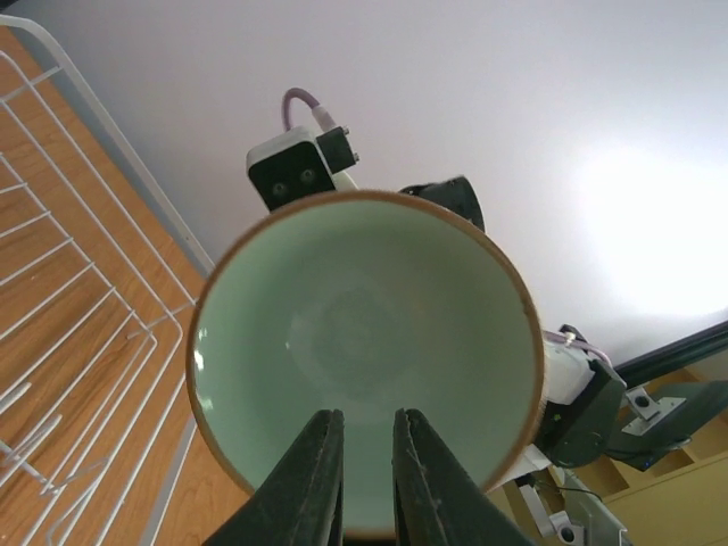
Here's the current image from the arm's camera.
1. What's the z-distance of the spot at pixel column 65, row 155 from the camera? Report lengths in mm. A rough figure will do.
503 mm.
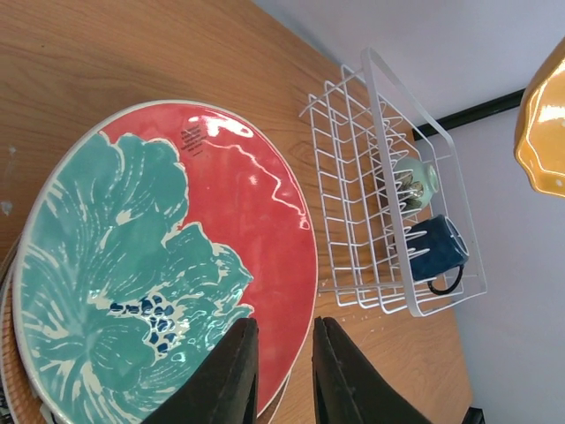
2. What's the z-distance of the spot at pixel column 286, row 71 from the camera? Report lengths in mm. A rough figure will do.
465 mm.
